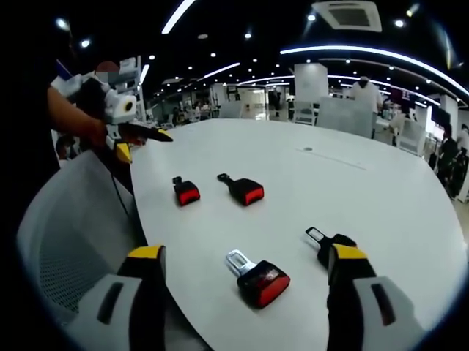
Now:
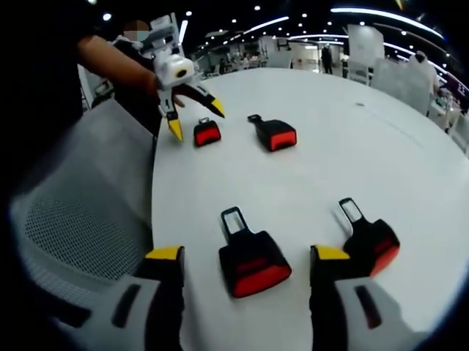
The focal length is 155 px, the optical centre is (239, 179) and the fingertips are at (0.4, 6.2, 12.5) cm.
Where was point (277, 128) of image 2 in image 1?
[247, 186]
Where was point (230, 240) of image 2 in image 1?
[240, 273]
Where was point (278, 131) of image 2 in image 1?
[248, 189]
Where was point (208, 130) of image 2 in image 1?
[189, 191]
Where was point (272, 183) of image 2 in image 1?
[253, 230]
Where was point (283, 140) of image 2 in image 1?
[254, 196]
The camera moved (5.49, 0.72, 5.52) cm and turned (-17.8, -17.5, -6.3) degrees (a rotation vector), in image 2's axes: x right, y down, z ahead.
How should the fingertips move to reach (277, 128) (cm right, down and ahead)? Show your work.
Match in image 1: (247, 186)
Lens distortion: small
Corrected for the turn = (247, 186) rotated by (17.8, 17.5, 6.3) degrees = (300, 139)
Disparity in x = 300 - 277 = 23 px
Pixels from centre = 300 - 239 = 61 px
Depth = (focal length * move right - pixels from centre * move ahead) / disparity = (155 * 5.49 - 61 * 5.52) / 23 = (850.95 - 336.72) / 23 = 514.23 / 23 = 22.4 cm
Right of the camera ≈ 5.7 cm
Down from the camera ≈ -7.8 cm
Offset = (right, down, depth) - fingertips = (5.7, -7.8, 22.4) - (0.4, 6.2, 12.5) = (5.3, -14.0, 9.9) cm
Would the fingertips close on that exact spot? no
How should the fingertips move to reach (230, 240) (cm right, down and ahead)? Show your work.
Match in image 1: (240, 273)
Lens distortion: noticeable, but triangulation still works here
Corrected for the turn = (240, 273) rotated by (17.8, 17.5, 6.3) degrees = (279, 220)
Disparity in x = 279 - 230 = 49 px
Pixels from centre = 279 - 239 = 40 px
Depth = (focal length * move right - pixels from centre * move ahead) / disparity = (155 * 5.49 - 40 * 5.52) / 49 = (850.95 - 220.8) / 49 = 630.15 / 49 = 12.9 cm
Right of the camera ≈ -0.8 cm
Down from the camera ≈ 5.4 cm
Offset = (right, down, depth) - fingertips = (-0.8, 5.4, 12.9) - (0.4, 6.2, 12.5) = (-1.2, -0.8, 0.4) cm
Would the fingertips close on that exact spot? yes
